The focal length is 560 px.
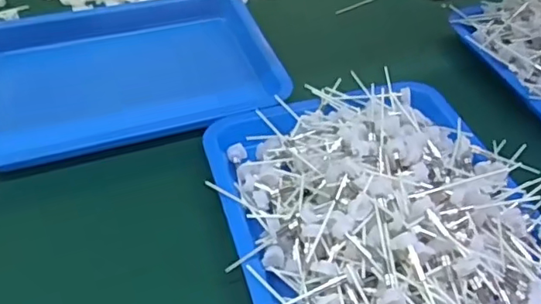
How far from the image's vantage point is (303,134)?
0.556 meters

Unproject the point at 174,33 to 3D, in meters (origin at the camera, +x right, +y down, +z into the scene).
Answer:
(-0.130, -0.166, 0.818)

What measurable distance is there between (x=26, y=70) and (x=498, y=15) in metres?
0.595

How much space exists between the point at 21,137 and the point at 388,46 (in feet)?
1.555

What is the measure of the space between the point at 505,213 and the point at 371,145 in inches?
5.08

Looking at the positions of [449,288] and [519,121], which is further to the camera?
[519,121]

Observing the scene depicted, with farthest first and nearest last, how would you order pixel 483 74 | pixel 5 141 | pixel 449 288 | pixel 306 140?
pixel 483 74, pixel 5 141, pixel 306 140, pixel 449 288

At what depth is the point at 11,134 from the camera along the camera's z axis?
63.4cm

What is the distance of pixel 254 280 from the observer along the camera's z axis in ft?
1.419

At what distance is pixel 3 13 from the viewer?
2.646 ft

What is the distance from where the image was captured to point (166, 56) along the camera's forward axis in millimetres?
783

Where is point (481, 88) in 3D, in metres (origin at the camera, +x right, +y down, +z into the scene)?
(0.282, -0.085, 0.717)

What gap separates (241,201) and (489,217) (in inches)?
8.40

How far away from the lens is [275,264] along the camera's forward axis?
45.1 centimetres

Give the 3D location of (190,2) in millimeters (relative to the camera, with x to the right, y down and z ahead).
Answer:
(-106, -207, 807)

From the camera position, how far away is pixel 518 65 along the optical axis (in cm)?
63.8

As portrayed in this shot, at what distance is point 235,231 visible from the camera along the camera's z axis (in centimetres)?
48.0

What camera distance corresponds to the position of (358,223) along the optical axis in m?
0.418

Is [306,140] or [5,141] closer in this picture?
[306,140]

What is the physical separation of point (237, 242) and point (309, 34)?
419 millimetres

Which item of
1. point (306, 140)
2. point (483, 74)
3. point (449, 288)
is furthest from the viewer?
point (483, 74)

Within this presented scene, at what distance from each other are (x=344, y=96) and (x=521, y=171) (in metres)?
0.201
